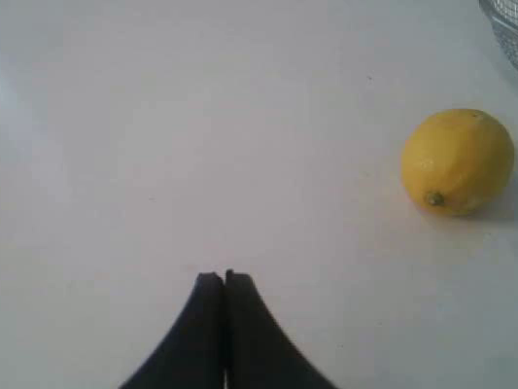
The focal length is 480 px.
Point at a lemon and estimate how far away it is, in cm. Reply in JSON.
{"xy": [457, 160], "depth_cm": 24.6}
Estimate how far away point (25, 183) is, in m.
0.360
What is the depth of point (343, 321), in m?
0.242
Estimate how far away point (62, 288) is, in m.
0.283
